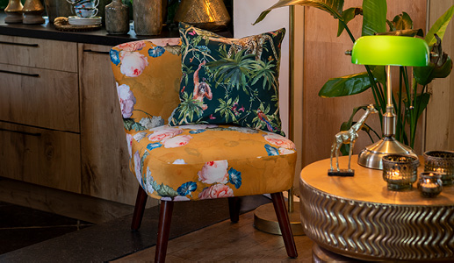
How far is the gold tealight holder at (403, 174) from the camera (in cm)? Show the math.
Edge pixels: (382, 172), (417, 172)
Actual size ≈ 10.6 cm
Apparent size = 417 - 382 = 35 px
Focal length ≈ 690 px
Distance = focal length · actual size / apparent size = 690 · 10.6 / 35 = 209.0 cm
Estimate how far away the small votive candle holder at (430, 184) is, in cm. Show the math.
Edge pixels: (430, 171), (430, 197)
Actual size ≈ 7.5 cm
Apparent size = 197 - 171 = 26 px
Distance = focal length · actual size / apparent size = 690 · 7.5 / 26 = 199.0 cm
